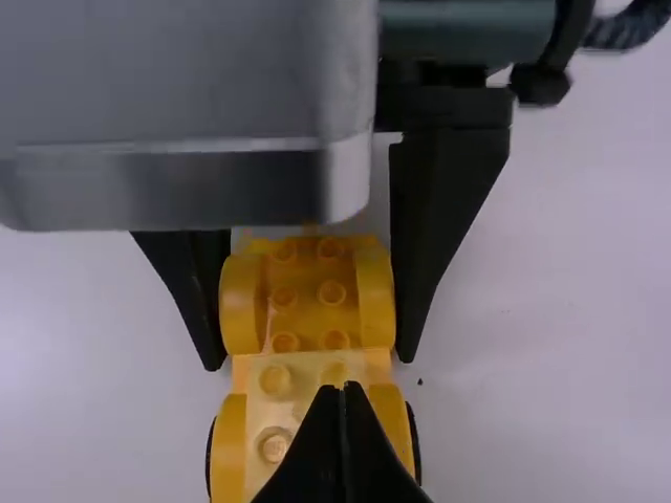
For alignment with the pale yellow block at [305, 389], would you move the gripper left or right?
left

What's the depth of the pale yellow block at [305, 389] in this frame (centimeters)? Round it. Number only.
12

